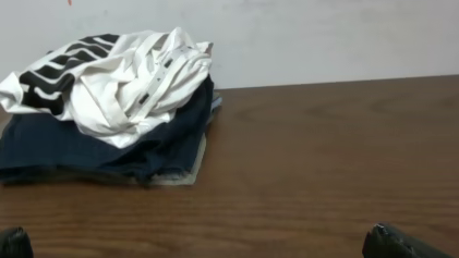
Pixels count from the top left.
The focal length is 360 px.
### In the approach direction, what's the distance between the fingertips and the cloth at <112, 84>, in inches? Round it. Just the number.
11

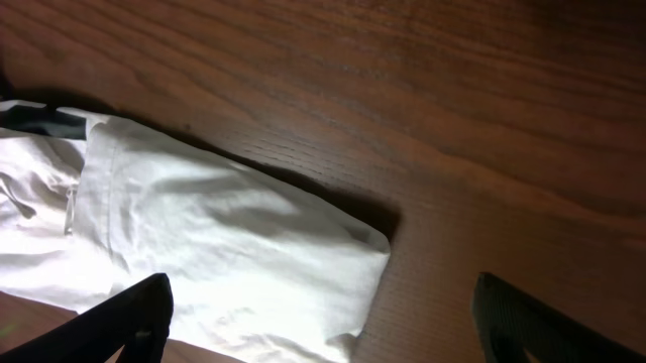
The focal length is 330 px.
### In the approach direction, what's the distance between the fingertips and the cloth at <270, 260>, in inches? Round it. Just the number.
5

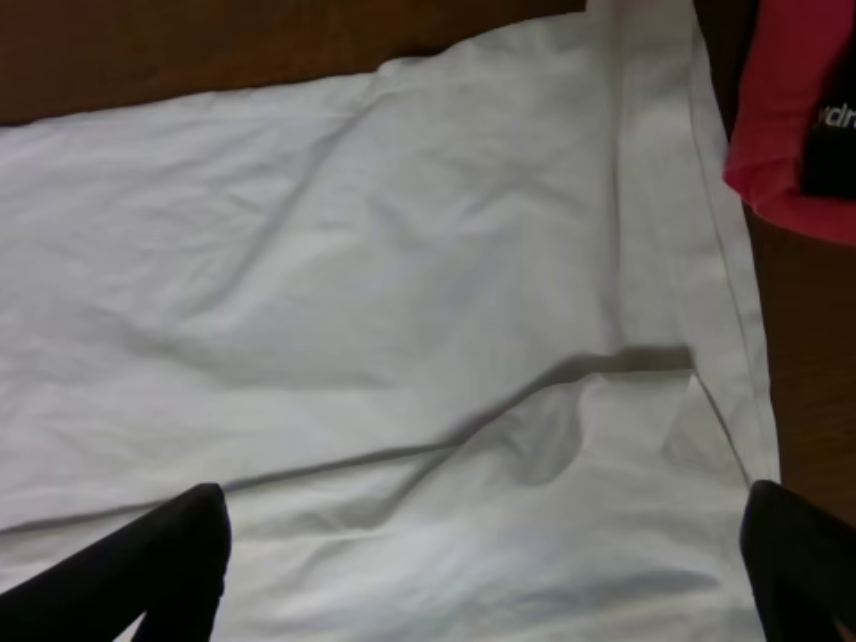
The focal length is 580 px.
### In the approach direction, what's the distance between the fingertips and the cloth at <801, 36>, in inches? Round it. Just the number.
8

